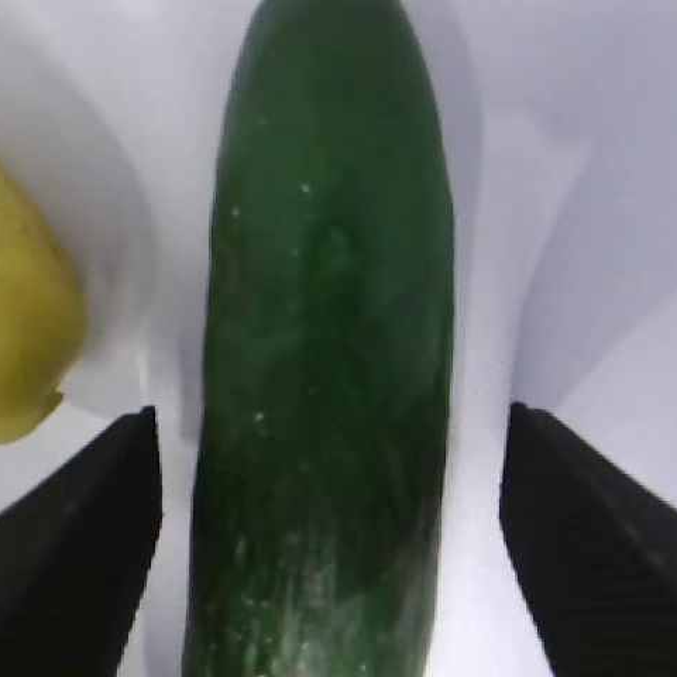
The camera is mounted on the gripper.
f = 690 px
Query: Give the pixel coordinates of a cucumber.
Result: <325, 354>
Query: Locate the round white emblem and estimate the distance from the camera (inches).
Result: Not in this picture.
